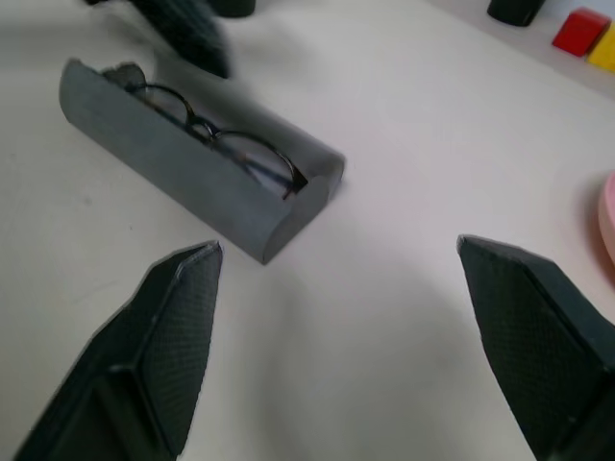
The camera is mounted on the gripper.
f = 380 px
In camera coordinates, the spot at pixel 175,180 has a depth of 7 inches.
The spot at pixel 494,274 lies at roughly 3 inches from the camera.
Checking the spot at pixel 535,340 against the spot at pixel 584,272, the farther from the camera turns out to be the spot at pixel 584,272.
